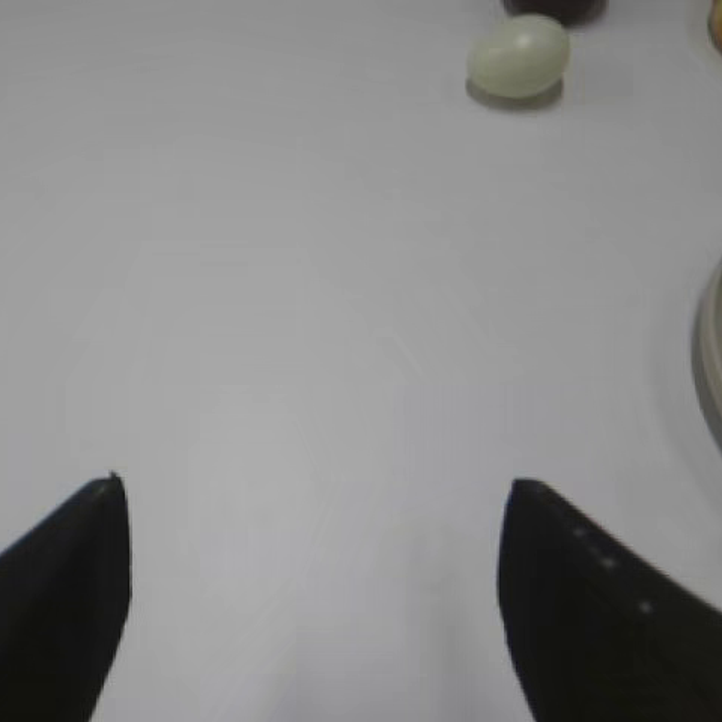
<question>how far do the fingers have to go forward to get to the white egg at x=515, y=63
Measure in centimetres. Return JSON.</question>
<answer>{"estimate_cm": 34.8}</answer>
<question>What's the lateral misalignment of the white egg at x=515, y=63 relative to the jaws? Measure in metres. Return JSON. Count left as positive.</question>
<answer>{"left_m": -0.117}</answer>
